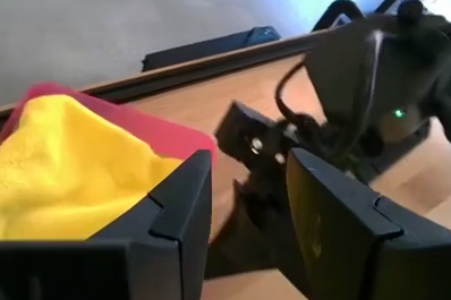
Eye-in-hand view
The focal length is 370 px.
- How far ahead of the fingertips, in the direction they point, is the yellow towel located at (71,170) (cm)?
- About 17.3 centimetres
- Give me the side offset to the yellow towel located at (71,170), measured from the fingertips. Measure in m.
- Left by 0.129 metres
